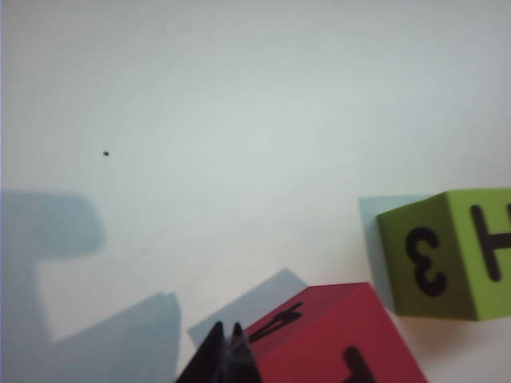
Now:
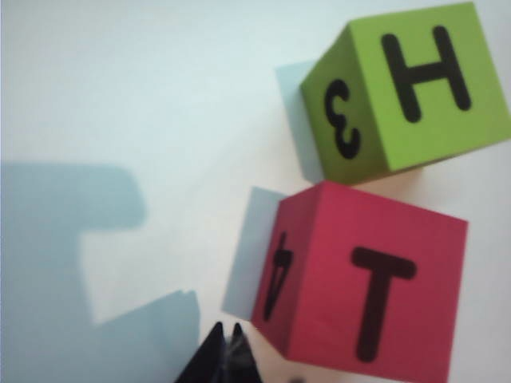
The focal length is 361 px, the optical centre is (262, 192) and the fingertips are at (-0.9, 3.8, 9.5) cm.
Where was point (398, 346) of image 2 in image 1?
out of view
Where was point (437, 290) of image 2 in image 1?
out of view
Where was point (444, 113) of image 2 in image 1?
out of view
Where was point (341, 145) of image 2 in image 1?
[421, 281]
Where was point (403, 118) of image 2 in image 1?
[487, 277]
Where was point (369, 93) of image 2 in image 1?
[461, 251]
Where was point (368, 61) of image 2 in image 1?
[461, 224]
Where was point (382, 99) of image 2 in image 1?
[471, 258]
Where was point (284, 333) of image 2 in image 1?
out of view
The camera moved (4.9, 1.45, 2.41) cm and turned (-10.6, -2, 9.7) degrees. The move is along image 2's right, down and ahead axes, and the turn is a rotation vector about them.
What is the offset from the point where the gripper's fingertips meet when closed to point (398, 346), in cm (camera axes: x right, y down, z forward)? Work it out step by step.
In image 1: out of view, so can't triangulate
Depth by eye ≈ 10.4 cm
Right of the camera = (x - centre x) × depth / focal length = (398 - 262) × 10.4 / 361 = 3.9 cm
Down from the camera = (y - centre y) × depth / focal length = (346 - 192) × 10.4 / 361 = 4.4 cm
Offset = (right, down, depth) - fingertips = (3.9, 4.4, 10.4) - (-0.9, 3.8, 9.5) = (4.8, 0.6, 0.9) cm
Between the fingers? maybe
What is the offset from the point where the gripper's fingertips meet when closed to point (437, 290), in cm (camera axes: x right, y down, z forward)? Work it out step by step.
In image 1: out of view, so can't triangulate
Depth by eye ≈ 10.9 cm
Right of the camera = (x - centre x) × depth / focal length = (437 - 262) × 10.9 / 361 = 5.3 cm
Down from the camera = (y - centre y) × depth / focal length = (290 - 192) × 10.9 / 361 = 3.0 cm
Offset = (right, down, depth) - fingertips = (5.3, 3.0, 10.9) - (-0.9, 3.8, 9.5) = (6.2, -0.8, 1.4) cm
Between the fingers? no
